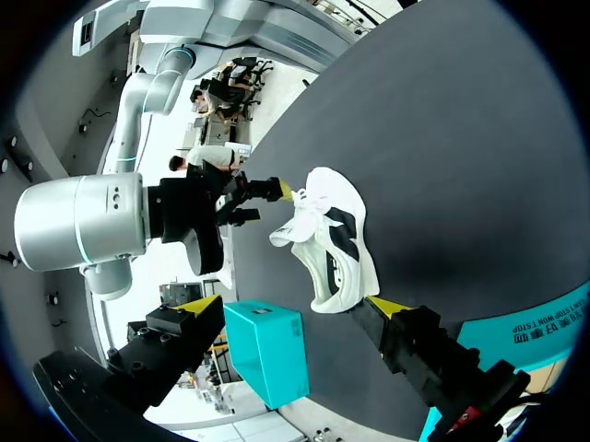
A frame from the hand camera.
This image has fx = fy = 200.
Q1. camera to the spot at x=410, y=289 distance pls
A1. 264 millimeters

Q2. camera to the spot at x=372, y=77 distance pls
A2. 310 millimeters

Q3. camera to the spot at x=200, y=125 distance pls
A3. 3046 millimeters

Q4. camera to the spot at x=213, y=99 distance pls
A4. 2502 millimeters

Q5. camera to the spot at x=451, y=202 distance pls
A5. 214 millimeters

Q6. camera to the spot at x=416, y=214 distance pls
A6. 265 millimeters

